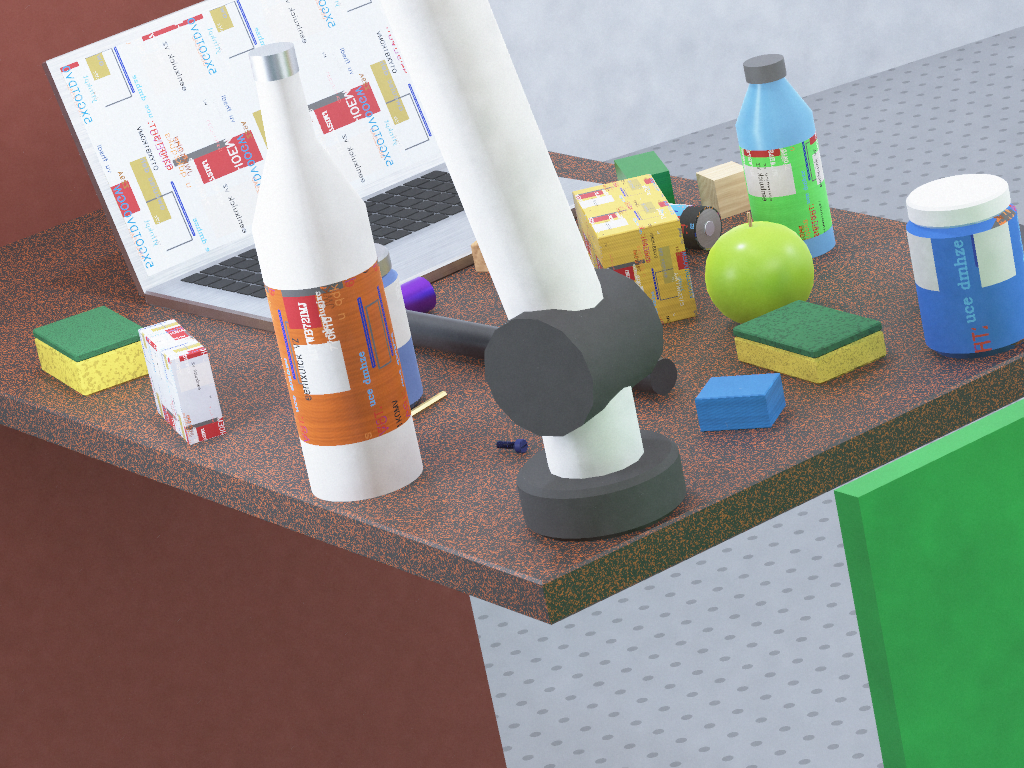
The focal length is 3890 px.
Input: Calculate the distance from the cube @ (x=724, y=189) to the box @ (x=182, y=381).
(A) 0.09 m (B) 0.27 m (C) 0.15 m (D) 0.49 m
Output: D
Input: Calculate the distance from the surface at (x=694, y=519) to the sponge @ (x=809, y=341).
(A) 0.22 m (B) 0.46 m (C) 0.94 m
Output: A
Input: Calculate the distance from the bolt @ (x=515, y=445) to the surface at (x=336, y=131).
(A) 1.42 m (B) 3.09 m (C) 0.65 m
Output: C
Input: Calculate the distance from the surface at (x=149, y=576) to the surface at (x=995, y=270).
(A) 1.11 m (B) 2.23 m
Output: A
